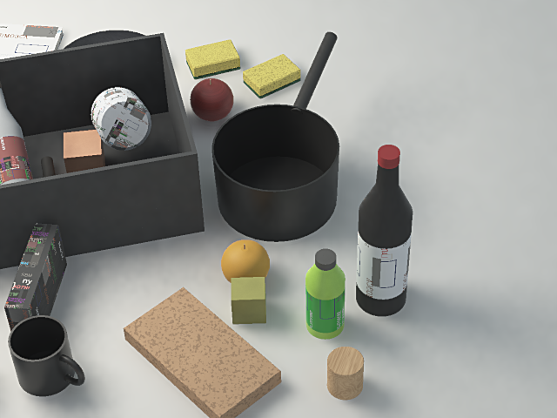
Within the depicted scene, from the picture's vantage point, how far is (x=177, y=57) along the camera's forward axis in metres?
2.324

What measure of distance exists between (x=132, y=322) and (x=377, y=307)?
1.182ft

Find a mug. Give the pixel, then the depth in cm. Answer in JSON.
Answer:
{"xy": [42, 344], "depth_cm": 184.4}

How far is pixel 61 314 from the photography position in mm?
1908

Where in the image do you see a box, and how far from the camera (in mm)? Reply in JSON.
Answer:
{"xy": [202, 355], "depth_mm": 1813}

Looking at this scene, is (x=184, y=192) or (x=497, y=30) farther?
(x=497, y=30)

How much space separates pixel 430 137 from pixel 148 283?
0.558m

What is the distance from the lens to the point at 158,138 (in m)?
2.169

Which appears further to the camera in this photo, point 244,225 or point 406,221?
point 244,225

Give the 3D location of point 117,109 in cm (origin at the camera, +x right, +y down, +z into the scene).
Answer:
(-25.5, -15.7, 200.4)

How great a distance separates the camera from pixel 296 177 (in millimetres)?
2095

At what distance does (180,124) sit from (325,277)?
0.396m

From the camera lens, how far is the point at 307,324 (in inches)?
73.49

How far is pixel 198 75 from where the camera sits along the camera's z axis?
2.274 metres

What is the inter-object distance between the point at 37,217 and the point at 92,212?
8.2 cm

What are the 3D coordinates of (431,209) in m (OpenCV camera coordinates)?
(0.246, 0.001, 2.043)

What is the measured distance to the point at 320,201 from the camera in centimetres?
197.4

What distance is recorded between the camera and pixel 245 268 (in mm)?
1889

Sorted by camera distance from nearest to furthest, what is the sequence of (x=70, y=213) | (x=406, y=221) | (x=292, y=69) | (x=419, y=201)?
1. (x=406, y=221)
2. (x=70, y=213)
3. (x=419, y=201)
4. (x=292, y=69)
